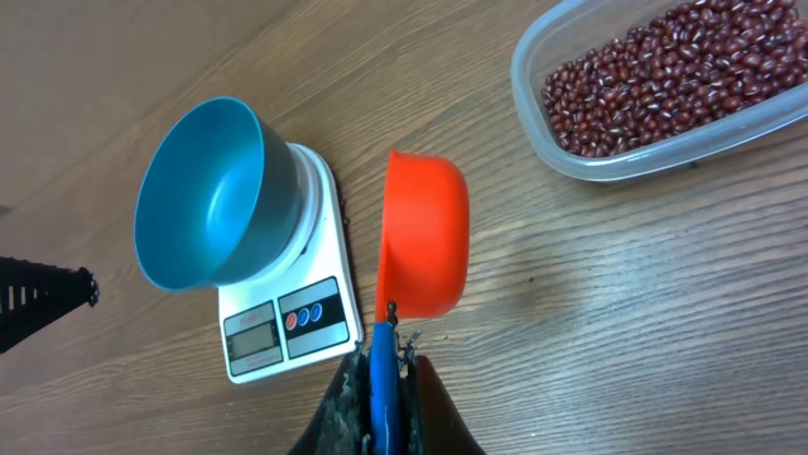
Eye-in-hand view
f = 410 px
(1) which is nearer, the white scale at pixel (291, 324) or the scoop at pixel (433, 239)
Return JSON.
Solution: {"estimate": "scoop"}
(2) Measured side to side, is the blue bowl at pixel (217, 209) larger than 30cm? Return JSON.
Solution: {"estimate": false}
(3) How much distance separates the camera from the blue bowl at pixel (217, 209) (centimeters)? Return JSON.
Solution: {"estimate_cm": 41.2}
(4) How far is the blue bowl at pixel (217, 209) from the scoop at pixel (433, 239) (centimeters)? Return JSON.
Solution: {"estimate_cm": 33.8}
